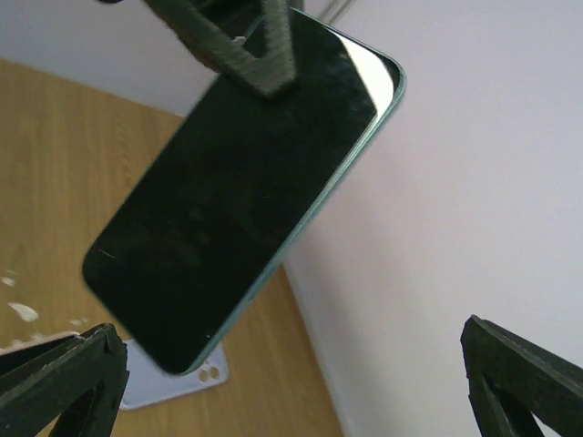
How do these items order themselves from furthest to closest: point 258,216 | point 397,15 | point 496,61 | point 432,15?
point 397,15, point 432,15, point 496,61, point 258,216

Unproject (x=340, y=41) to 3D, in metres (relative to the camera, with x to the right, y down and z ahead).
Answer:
(0.018, -0.069, 0.137)

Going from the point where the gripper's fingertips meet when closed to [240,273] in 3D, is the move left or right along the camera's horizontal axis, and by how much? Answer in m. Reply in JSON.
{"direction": "left", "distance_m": 0.020}

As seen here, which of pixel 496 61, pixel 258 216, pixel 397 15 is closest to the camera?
pixel 258 216

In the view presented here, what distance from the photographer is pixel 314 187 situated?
130mm

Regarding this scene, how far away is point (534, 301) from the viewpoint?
0.45 meters

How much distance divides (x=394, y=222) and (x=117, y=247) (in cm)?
51.0

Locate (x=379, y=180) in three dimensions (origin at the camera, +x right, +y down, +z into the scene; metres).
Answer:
(0.151, -0.068, 0.623)

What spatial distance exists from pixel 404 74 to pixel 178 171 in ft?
0.31

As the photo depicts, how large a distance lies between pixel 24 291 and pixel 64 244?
7.7 cm

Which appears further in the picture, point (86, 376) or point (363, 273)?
point (363, 273)

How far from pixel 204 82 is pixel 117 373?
31.13 inches

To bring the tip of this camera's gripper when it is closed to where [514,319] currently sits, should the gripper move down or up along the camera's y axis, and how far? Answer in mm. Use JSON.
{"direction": "down", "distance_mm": 97}

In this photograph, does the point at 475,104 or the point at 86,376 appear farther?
the point at 475,104

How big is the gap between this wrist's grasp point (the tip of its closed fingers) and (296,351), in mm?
557

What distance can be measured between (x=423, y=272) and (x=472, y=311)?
8.8 cm

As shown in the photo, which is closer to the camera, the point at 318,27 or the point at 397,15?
the point at 318,27

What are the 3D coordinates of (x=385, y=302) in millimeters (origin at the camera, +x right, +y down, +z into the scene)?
(155, 138, 594)

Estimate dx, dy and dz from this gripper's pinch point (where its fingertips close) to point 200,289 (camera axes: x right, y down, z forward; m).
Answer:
(-0.035, -0.007, 0.039)

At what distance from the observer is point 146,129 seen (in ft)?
2.21

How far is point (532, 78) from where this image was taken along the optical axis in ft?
1.55

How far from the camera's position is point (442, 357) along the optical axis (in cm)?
52.2

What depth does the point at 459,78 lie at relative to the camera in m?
0.54

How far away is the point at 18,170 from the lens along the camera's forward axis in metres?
0.47

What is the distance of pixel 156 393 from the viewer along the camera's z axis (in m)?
0.42

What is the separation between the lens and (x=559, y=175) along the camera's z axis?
0.44 metres

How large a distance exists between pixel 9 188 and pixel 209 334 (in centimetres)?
46.5
